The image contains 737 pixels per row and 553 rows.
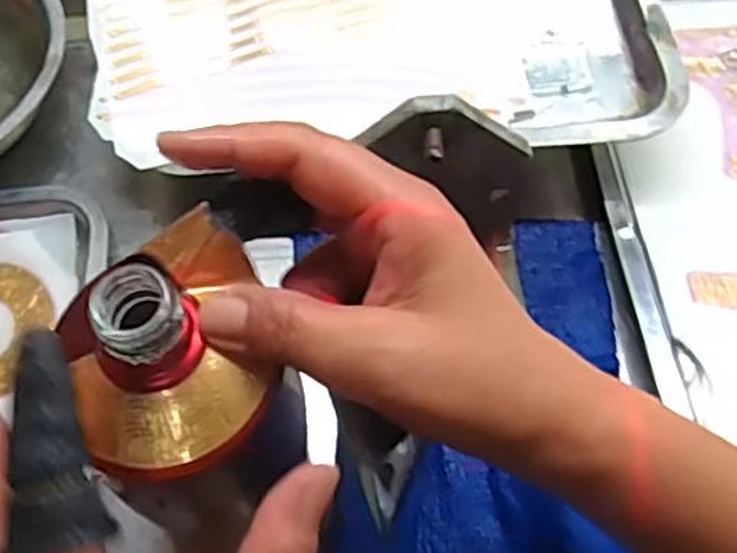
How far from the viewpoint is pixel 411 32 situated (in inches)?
18.57

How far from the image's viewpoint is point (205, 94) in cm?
44.4

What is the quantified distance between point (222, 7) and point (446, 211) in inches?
11.76

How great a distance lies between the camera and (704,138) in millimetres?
488

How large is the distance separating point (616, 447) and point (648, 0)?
0.314 m

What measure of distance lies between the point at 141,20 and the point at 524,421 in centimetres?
35.1

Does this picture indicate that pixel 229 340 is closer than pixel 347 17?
Yes

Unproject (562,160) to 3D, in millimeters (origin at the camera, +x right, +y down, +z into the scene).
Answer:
(111, -69, 470)

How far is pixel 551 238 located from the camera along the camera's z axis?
460 mm

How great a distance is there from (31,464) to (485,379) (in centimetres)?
12.6

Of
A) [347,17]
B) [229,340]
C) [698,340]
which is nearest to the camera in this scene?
[229,340]

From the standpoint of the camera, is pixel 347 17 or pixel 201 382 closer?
pixel 201 382

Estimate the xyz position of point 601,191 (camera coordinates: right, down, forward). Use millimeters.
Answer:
(132, -51, 465)

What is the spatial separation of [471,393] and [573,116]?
10.19 inches

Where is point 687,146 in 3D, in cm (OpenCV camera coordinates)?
(18.9, -8.0, 48.7)

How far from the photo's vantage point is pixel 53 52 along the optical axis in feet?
1.538

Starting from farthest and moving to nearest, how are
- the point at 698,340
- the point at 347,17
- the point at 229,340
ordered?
the point at 347,17
the point at 698,340
the point at 229,340

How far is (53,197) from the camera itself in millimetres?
453

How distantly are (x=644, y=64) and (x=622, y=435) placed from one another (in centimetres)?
27.3

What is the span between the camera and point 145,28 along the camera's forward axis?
0.457m

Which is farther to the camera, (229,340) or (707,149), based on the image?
(707,149)

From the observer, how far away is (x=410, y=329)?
23.0 centimetres

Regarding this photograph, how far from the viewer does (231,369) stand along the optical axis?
0.799ft
